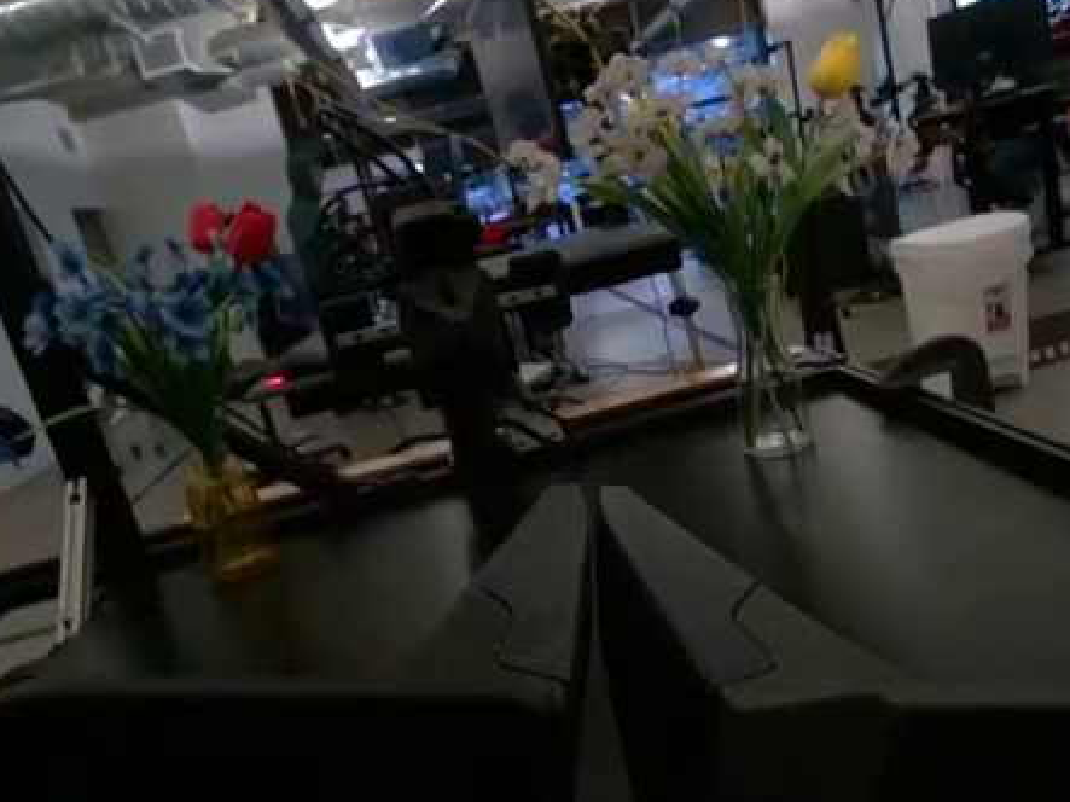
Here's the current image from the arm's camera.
- Taking image rows numbered from the top, is the row of the amber vase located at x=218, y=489 minus the row of the red bloom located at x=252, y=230 positive or negative?
- positive
- Suppose a robot must pull the amber vase, not push it, so it ends up further off-centre in the image. Which side of the amber vase should the gripper hold, right or left?
- left
